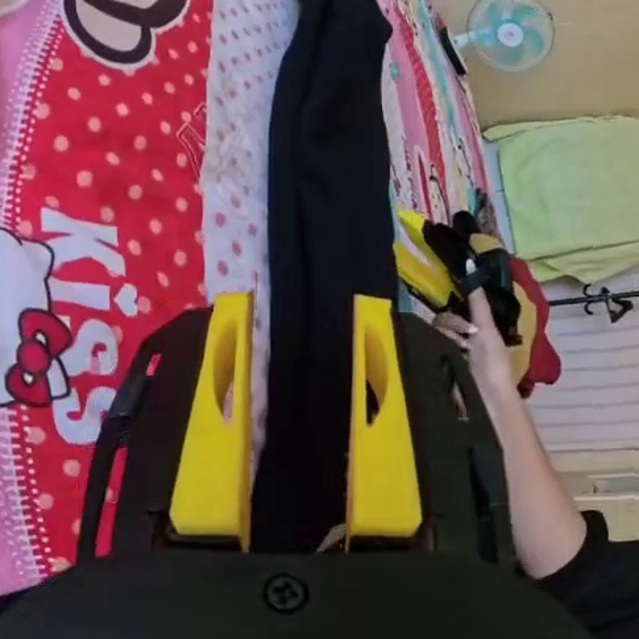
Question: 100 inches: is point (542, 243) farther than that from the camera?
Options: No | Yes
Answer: No

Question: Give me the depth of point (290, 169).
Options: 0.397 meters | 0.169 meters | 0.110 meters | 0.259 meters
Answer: 0.259 meters

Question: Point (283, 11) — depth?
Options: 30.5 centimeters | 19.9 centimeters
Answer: 30.5 centimeters

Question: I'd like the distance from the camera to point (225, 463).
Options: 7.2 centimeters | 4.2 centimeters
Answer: 7.2 centimeters

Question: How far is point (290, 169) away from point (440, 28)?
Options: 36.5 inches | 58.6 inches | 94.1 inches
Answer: 58.6 inches

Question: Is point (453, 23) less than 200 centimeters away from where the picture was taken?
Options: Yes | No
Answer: Yes

